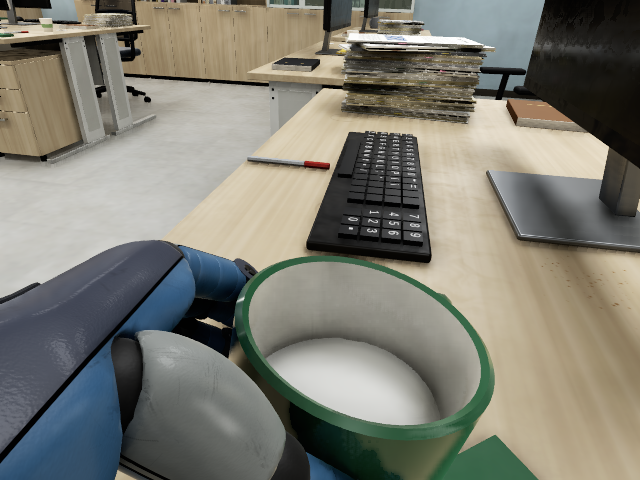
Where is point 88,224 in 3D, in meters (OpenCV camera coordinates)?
(-1.087, -0.073, 1.993)

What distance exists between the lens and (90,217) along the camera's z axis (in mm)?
2055

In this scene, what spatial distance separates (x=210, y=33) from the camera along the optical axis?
494.6 cm

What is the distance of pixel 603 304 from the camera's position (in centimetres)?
38.9

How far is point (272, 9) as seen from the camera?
469.5 centimetres

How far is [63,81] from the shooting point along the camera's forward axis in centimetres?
273.3

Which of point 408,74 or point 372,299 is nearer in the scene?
point 372,299

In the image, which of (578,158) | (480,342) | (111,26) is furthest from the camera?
(111,26)

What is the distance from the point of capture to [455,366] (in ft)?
0.471

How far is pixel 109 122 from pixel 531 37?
4.436m

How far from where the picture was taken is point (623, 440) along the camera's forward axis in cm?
26.7

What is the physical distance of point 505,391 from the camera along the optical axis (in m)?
0.298

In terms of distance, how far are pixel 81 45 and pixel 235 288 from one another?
130.09 inches

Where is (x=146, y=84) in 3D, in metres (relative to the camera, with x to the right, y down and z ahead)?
(-2.066, -1.852, 5.054)

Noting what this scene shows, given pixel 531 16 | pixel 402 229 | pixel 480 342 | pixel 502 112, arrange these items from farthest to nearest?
pixel 531 16 → pixel 502 112 → pixel 402 229 → pixel 480 342

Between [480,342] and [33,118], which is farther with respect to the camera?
[33,118]

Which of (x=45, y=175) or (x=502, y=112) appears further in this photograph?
(x=45, y=175)

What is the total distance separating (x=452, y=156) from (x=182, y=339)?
73.7 centimetres

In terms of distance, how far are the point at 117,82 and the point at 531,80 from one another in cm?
320.9

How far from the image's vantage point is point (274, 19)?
15.552ft

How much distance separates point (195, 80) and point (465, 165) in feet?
17.309

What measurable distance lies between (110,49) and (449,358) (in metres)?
3.576

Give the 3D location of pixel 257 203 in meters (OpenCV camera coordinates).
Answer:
(-0.082, -0.048, 0.556)
